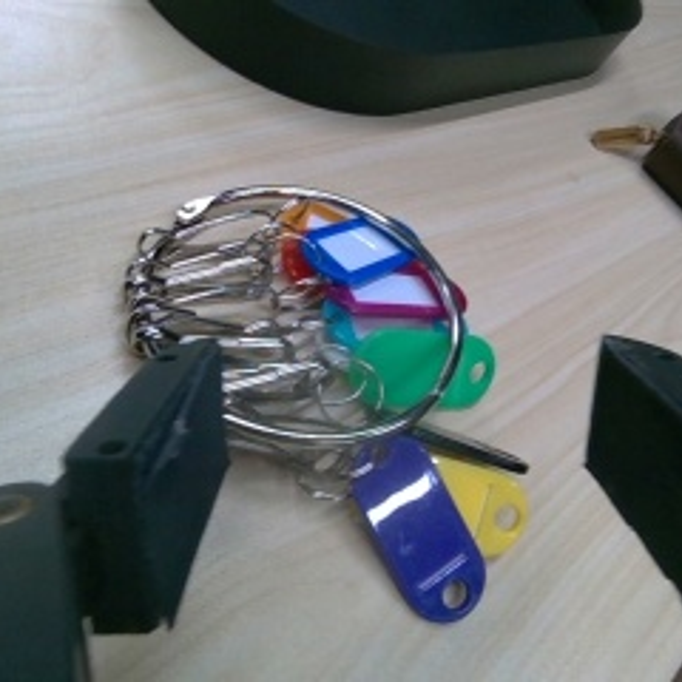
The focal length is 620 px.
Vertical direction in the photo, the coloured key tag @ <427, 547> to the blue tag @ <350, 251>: up.
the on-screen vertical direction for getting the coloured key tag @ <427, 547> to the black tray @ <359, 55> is up
